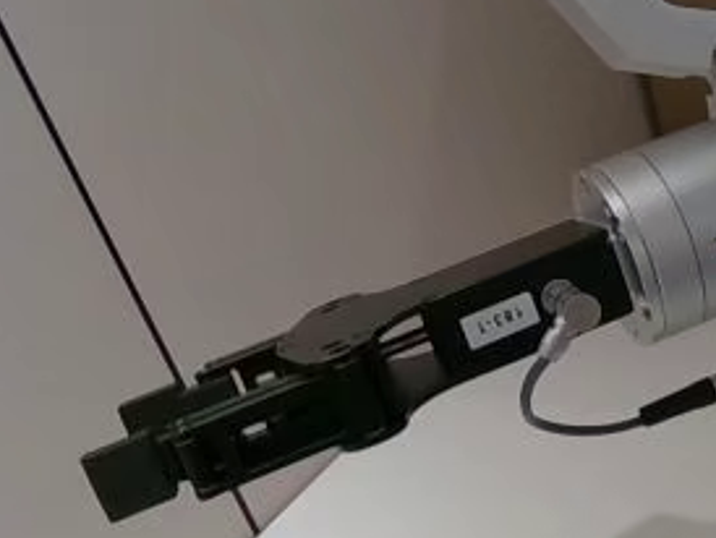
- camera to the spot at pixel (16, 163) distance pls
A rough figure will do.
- roughly 52 cm
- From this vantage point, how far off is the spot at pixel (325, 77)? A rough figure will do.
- roughly 67 cm
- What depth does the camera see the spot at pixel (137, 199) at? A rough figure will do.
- roughly 57 cm
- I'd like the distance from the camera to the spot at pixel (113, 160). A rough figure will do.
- roughly 56 cm
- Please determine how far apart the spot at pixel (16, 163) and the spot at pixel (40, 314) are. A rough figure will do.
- roughly 7 cm
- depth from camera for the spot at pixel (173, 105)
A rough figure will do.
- roughly 58 cm
